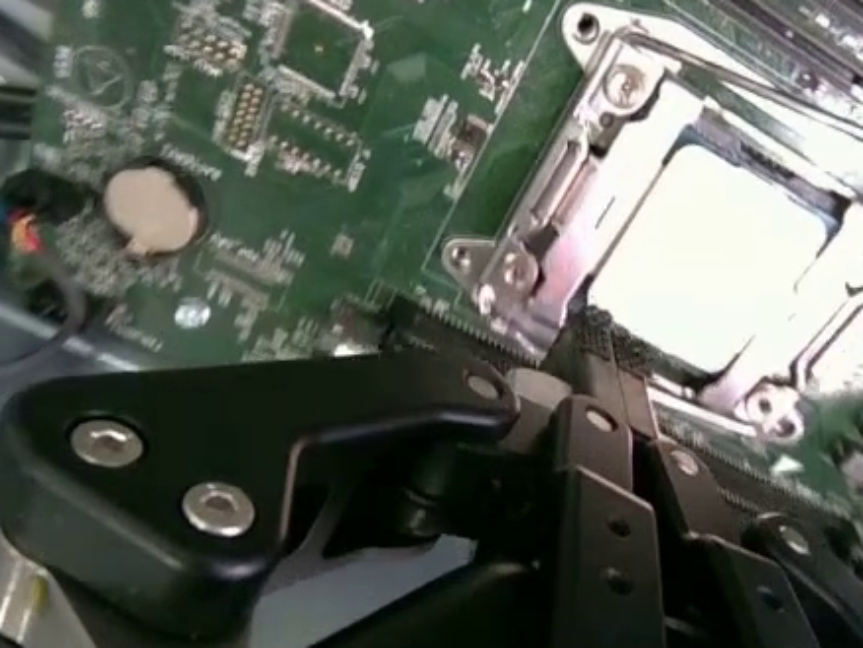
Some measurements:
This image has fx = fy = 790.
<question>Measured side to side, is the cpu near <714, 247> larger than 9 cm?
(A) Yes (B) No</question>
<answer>(B) No</answer>
